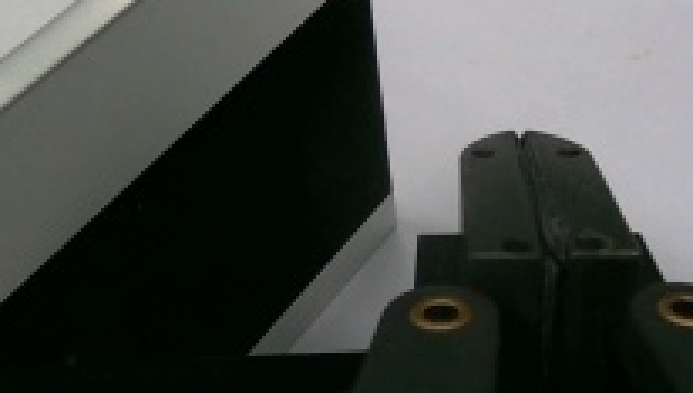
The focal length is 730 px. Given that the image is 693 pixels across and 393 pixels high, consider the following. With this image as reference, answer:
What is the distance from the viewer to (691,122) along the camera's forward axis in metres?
0.237

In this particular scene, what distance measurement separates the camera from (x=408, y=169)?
25.9 cm

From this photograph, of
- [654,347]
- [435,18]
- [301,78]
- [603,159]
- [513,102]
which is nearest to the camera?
[654,347]

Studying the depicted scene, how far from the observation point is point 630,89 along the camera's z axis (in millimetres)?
252

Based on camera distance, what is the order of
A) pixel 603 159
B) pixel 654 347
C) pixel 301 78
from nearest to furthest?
pixel 654 347
pixel 301 78
pixel 603 159

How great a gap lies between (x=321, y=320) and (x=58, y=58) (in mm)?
160

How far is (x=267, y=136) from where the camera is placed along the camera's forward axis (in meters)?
0.148

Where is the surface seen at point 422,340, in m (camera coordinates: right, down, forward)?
(0.007, 0.013, 0.067)

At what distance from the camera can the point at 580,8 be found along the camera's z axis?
27.8 cm

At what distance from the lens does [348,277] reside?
0.753ft

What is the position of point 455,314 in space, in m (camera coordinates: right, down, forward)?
(0.011, 0.012, 0.072)

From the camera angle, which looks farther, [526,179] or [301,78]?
[301,78]

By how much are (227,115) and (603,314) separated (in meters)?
0.071

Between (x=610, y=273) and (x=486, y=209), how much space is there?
1.7 cm

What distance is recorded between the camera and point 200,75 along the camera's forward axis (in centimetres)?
10.5

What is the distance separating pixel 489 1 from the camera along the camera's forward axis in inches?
11.55

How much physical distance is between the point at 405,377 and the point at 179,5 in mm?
56

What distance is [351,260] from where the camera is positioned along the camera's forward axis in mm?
226

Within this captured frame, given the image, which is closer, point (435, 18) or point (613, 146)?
point (613, 146)

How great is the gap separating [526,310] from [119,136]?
6.6 cm

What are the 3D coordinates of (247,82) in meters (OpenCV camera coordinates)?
(-0.016, -0.019, 0.124)

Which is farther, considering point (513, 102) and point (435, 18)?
point (435, 18)

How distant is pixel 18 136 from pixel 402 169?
0.591 feet
